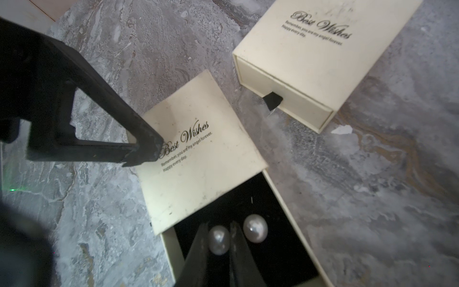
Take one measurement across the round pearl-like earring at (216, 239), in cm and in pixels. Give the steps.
Physical size ~ 1.1 cm
Opposite edges: (208, 240), (229, 239)
Size in the image = sqrt((229 - 208)**2 + (240 - 239)**2) = 21 px
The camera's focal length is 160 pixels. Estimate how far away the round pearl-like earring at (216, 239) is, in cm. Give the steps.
Distance from the camera = focal length * physical size / size in the image = 160 * 1.1 / 21 = 8.4 cm
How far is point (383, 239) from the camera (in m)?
0.093
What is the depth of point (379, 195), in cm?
9.9
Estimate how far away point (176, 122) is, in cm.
11.4
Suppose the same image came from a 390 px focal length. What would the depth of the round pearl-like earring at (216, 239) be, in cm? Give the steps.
Distance from the camera = focal length * physical size / size in the image = 390 * 1.1 / 21 = 20.4 cm
